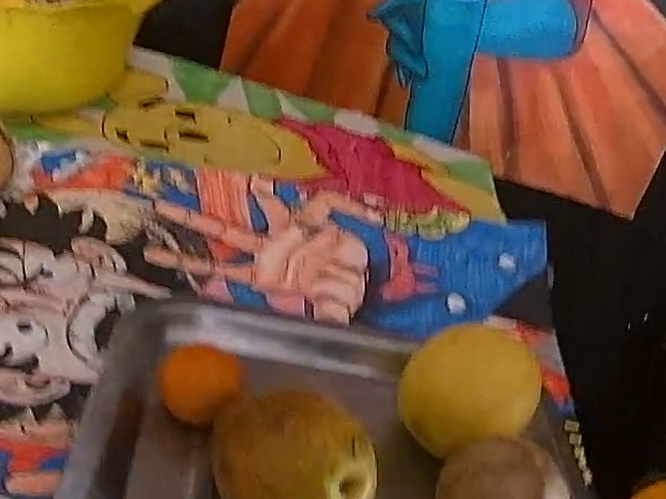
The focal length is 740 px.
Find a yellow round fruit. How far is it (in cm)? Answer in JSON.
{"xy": [473, 383], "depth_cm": 28.1}
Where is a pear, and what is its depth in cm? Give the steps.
Pixel: (284, 451)
Edges: (212, 444), (376, 473)
Size in pixels = √((376 − 212)² + (473 − 444)²) = 167 px
Real size ≈ 5.4 cm
Distance = focal length × real size ÷ size in pixels = 740 × 5.4 ÷ 167 = 23.9 cm
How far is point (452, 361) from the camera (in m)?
0.29
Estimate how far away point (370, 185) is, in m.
0.53
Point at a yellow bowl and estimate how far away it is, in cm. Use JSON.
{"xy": [2, 55], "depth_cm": 43.6}
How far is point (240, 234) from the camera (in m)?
0.41
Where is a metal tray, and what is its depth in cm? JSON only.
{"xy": [135, 464], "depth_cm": 26.7}
